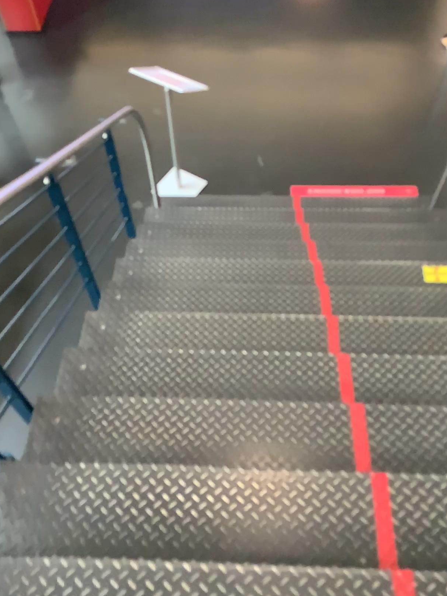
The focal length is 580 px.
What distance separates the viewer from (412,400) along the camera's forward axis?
2.16 metres

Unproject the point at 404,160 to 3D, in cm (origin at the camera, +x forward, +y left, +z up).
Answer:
(499, -154, 118)

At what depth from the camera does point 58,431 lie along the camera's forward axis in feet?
6.57

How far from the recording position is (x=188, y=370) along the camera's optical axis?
2.34m

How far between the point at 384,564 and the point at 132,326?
5.10 feet

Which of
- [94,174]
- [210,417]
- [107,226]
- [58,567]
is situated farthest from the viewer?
[94,174]

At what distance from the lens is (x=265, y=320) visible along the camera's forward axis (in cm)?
267

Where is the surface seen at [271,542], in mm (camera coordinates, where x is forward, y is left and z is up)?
(1610, -132, -673)

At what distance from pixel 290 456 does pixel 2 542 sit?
0.89 meters

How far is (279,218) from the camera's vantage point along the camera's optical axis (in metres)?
4.01

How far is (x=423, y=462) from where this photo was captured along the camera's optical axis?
1863 millimetres

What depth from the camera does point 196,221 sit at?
3.98 metres

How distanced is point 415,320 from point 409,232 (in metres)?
1.25

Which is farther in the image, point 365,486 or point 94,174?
point 94,174

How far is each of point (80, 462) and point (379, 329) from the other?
4.72ft

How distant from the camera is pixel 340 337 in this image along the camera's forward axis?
2605 mm

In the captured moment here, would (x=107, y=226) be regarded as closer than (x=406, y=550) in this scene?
No

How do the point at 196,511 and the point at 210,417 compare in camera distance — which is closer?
the point at 196,511

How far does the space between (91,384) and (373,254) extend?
188 centimetres

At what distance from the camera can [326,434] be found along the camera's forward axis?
1980 millimetres

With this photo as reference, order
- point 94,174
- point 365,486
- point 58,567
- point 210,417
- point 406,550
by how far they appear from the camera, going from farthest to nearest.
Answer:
point 94,174, point 210,417, point 365,486, point 406,550, point 58,567

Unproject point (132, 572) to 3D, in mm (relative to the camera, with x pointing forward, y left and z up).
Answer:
(1446, 225, -681)

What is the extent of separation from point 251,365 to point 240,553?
0.89 m
